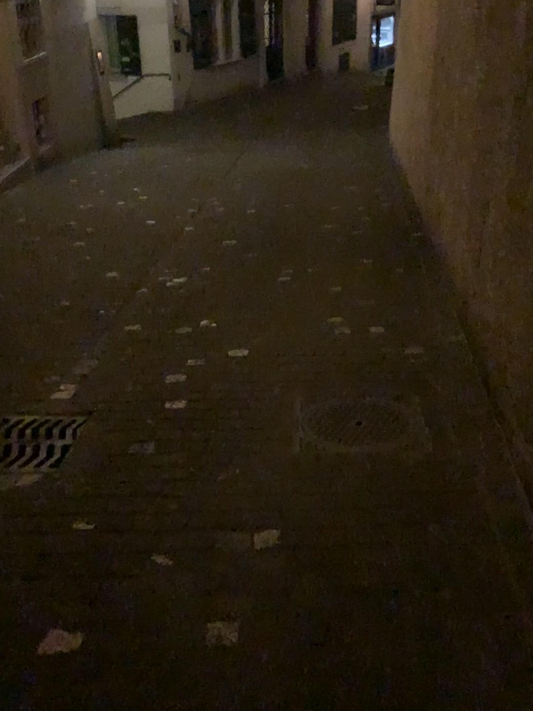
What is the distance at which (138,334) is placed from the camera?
438 cm

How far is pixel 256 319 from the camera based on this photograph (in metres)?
4.51

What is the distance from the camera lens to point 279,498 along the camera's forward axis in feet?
8.94

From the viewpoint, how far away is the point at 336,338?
164 inches

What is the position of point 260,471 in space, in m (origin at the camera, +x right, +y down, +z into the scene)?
(-0.02, 0.41, 2.91)

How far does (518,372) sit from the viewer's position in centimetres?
273

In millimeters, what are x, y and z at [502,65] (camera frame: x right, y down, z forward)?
(946, -1159, 3164)

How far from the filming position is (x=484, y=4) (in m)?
3.73

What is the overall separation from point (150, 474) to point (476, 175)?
2136 mm

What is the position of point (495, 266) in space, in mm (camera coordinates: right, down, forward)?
(929, -361, 3249)

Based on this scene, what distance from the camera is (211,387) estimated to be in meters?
3.67

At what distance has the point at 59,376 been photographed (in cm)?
388

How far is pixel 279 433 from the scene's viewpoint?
3206 millimetres
